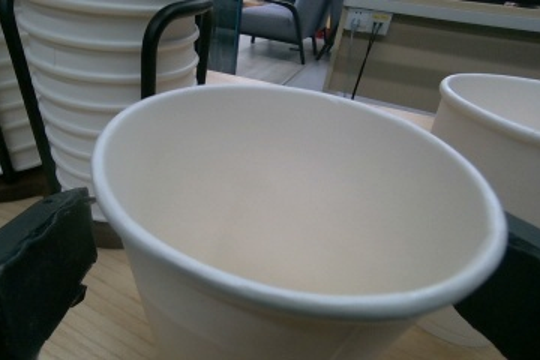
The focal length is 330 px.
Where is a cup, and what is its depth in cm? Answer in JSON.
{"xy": [300, 195], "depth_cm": 10.8}
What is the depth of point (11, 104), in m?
0.19
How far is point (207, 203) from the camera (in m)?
0.11
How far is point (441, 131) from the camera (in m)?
0.13
